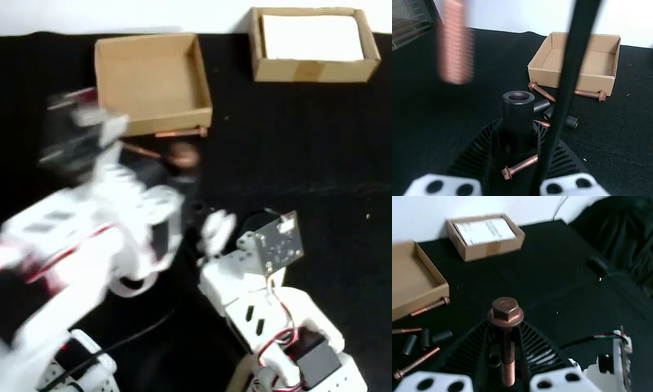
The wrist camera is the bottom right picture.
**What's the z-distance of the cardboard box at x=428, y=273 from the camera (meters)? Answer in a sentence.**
I'd estimate 0.385 m.

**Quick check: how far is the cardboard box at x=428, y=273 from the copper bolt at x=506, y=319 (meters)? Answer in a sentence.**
It comes to 0.333 m.

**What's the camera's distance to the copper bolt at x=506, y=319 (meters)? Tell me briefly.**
Roughly 0.110 m.

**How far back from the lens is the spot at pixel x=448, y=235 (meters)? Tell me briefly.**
About 0.467 m.

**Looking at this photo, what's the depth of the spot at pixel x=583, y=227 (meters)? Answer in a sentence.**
That's 0.702 m.

